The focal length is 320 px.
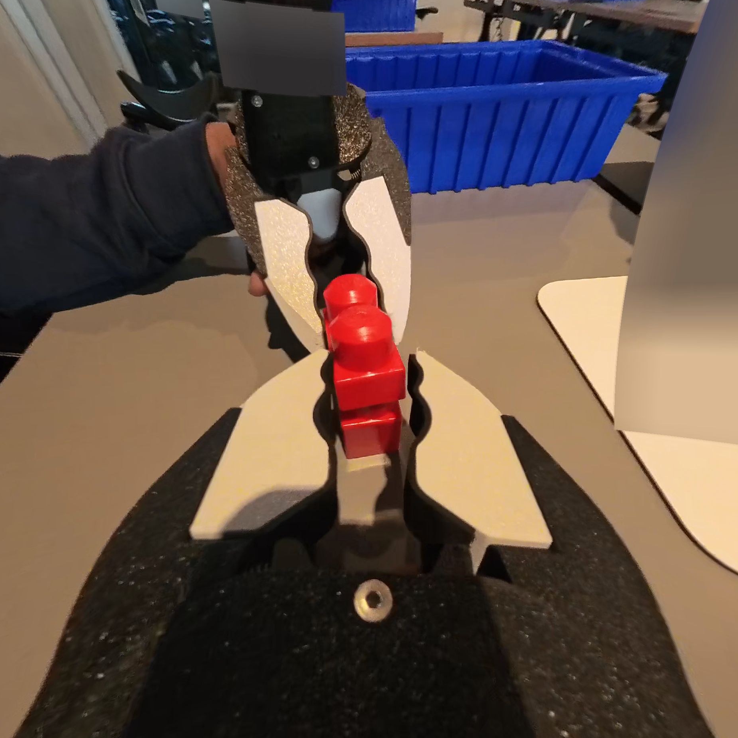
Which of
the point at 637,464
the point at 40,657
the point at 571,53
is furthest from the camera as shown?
the point at 571,53

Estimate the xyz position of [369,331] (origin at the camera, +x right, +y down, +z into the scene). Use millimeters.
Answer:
(0, -14, 124)

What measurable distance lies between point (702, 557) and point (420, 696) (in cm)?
19.8

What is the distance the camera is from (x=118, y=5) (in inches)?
109.30

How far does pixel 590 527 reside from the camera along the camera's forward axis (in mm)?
65

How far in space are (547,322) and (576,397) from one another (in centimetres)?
7.3

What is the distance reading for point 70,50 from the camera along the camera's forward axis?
7.639 feet

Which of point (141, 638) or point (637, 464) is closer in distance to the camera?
point (141, 638)

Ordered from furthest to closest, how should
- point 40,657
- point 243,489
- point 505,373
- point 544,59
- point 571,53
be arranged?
point 544,59 > point 571,53 > point 505,373 > point 40,657 > point 243,489

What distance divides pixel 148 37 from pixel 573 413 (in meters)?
4.49

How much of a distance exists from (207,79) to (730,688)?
67.1 cm

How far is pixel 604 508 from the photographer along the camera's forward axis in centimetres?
16.8

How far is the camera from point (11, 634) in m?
0.14

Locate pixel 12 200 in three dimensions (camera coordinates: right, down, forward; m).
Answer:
(-0.269, -0.127, 0.247)

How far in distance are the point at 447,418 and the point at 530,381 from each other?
0.16 meters

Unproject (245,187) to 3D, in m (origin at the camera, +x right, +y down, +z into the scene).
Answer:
(-0.065, -0.096, 0.173)

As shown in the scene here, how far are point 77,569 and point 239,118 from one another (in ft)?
0.79

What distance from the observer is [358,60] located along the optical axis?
1.575ft

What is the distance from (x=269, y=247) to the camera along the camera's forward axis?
0.565 ft

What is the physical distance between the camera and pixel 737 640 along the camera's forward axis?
0.13 m

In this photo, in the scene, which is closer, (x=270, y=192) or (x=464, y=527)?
(x=464, y=527)

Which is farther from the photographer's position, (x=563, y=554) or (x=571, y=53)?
(x=571, y=53)

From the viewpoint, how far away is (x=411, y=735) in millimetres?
37
